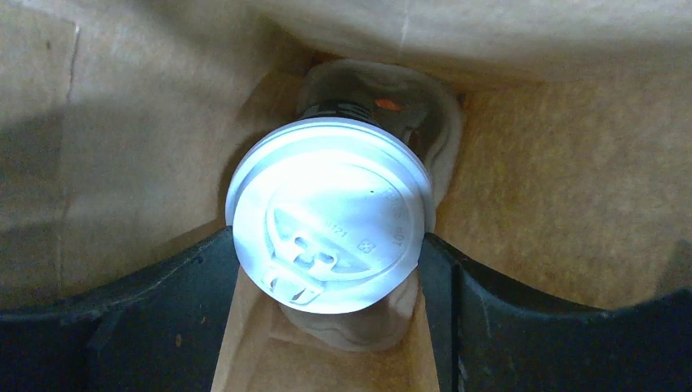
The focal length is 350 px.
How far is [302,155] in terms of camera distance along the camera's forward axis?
0.12m

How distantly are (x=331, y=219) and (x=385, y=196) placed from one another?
0.92 inches

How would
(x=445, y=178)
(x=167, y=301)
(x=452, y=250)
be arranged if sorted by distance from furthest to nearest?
(x=445, y=178)
(x=452, y=250)
(x=167, y=301)

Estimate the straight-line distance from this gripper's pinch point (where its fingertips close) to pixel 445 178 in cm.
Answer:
11.5

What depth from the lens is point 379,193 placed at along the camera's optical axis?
130 mm

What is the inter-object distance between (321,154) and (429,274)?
5.7 centimetres

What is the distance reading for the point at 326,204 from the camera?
0.442 feet

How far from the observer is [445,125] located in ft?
0.71

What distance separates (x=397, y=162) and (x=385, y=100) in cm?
9.9

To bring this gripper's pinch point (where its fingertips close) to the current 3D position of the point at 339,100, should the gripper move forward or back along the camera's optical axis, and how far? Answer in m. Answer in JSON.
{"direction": "forward", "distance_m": 0.060}

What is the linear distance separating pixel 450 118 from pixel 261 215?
0.14m

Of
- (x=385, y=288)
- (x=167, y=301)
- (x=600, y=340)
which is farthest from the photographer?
(x=385, y=288)

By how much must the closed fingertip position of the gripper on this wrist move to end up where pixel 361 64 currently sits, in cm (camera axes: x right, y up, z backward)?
(1.7, 9.4, -5.8)

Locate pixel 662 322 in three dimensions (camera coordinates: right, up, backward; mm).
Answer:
(35, -14, -38)

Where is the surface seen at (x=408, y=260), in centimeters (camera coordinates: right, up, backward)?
(2.7, -2.7, -14.1)

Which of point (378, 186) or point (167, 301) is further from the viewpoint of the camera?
point (378, 186)

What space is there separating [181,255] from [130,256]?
0.02 meters

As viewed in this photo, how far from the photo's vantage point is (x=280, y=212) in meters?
0.14

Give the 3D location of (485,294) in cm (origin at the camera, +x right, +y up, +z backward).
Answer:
(3.2, -2.3, -7.9)

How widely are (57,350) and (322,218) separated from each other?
3.63 inches

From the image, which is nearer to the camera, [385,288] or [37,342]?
[37,342]

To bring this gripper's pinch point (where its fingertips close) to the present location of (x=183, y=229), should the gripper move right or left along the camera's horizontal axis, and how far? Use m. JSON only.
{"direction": "left", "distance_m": 0.054}

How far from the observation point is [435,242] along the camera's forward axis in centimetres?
12.4

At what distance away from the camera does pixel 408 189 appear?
12.7 cm

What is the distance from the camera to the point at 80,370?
61 mm

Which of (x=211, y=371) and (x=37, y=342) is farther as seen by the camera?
(x=211, y=371)

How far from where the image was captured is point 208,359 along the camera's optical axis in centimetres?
11.3
